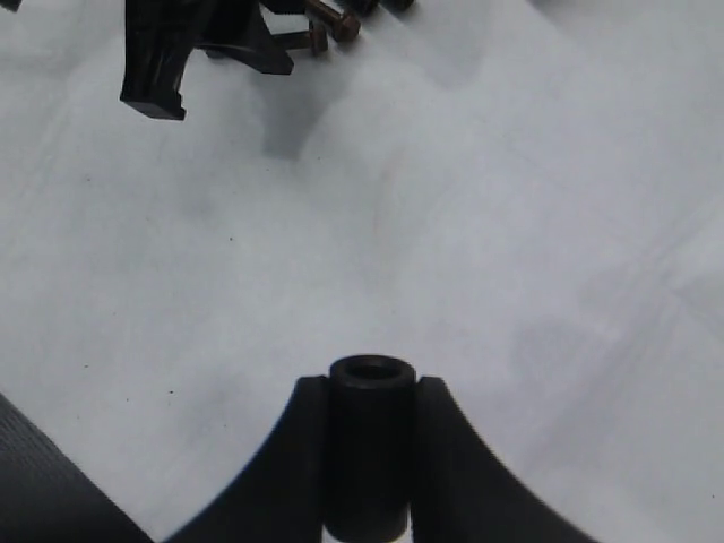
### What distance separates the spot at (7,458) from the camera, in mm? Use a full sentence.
In camera coordinates, the spot at (7,458) has a depth of 304 mm.

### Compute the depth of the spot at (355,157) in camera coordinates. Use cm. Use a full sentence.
Along the camera's viewing axis, the spot at (355,157) is 33.8 cm out.

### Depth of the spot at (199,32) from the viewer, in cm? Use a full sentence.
The camera sees the spot at (199,32) at a depth of 23.0 cm.

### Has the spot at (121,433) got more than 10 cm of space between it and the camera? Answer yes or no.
yes

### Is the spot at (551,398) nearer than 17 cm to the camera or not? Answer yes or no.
no

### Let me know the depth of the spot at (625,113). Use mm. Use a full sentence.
The estimated depth of the spot at (625,113) from the camera is 346 mm.

